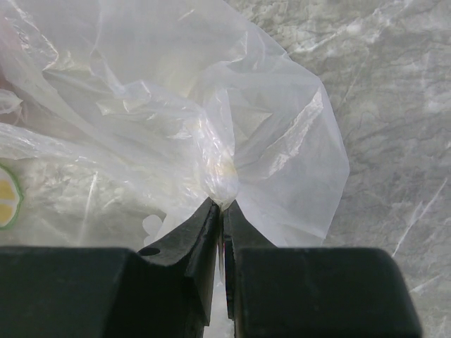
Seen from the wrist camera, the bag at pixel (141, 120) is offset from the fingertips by 2.4in to the left.
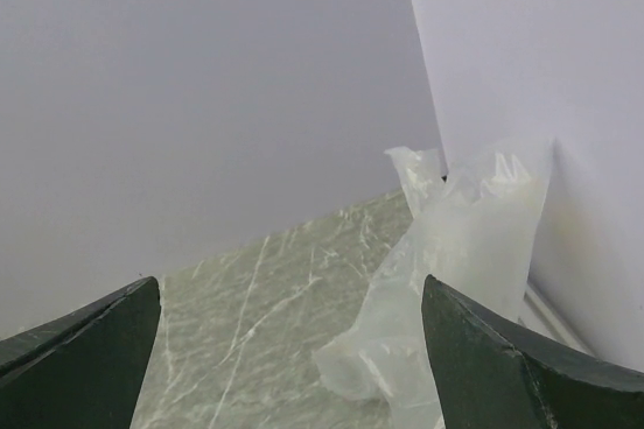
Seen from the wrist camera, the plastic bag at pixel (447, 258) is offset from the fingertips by 5.4in to the right.
